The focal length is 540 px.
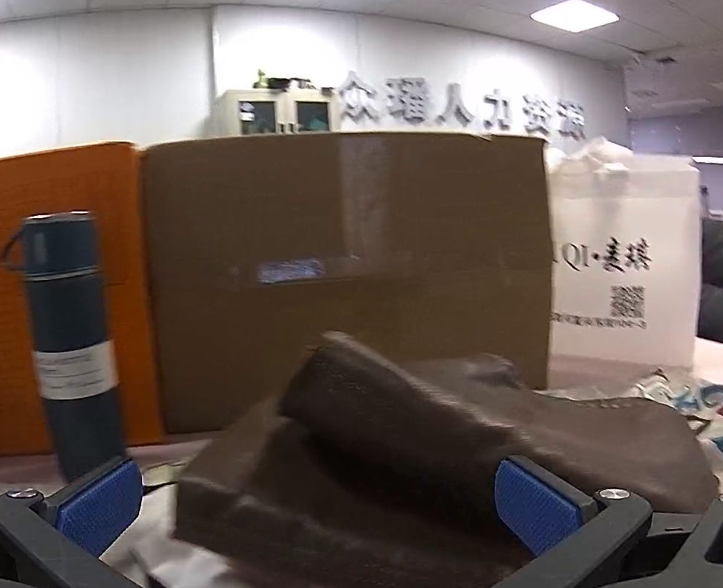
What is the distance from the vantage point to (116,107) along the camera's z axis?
11.379 ft

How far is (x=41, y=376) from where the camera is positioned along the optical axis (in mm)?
389

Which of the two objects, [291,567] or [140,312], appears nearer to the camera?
[291,567]

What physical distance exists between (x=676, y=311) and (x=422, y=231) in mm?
363

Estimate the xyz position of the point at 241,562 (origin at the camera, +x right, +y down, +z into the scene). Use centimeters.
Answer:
(-5.0, 11.5, 21.2)

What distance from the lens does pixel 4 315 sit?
42.0 cm

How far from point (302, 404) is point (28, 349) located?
341 mm

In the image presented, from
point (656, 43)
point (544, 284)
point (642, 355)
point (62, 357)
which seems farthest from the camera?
point (656, 43)

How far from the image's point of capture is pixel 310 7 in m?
3.927

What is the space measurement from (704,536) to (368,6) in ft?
15.011

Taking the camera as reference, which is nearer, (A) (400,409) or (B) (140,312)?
(A) (400,409)

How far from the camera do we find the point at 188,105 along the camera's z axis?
369.0cm

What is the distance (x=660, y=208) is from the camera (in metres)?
0.593

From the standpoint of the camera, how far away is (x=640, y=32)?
4.175m

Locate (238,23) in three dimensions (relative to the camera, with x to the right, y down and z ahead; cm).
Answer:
(-88.9, -205.7, 374.8)

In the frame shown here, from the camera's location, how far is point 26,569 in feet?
0.202

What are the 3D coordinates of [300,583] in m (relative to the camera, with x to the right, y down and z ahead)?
(-0.024, 0.120, 0.207)

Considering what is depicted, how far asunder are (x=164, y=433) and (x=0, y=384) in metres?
0.168

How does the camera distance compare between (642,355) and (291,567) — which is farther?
(642,355)

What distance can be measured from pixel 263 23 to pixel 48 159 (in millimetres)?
3946

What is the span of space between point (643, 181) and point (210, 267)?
49.9 centimetres

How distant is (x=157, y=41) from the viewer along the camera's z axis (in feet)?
11.596

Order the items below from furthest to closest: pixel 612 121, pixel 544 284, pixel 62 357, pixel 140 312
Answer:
pixel 612 121 > pixel 544 284 > pixel 140 312 > pixel 62 357
